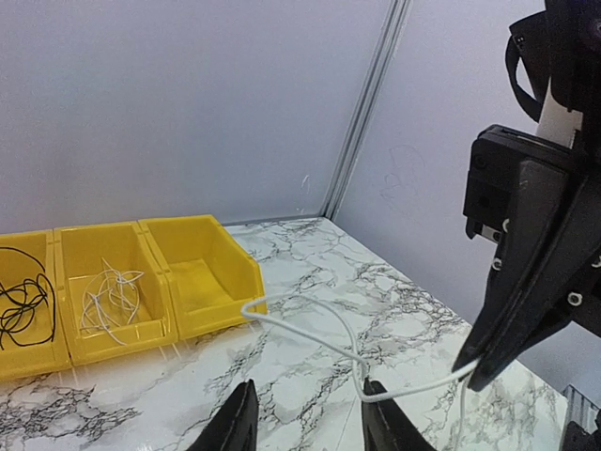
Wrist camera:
If this photo were rotated 180 degrees, would the yellow tray at pixel (47, 356) end up right of centre?
yes
Would the left arm have the shorter reach to the yellow tray at pixel (47, 356), if arms stood at the photo's left and right edges?
yes
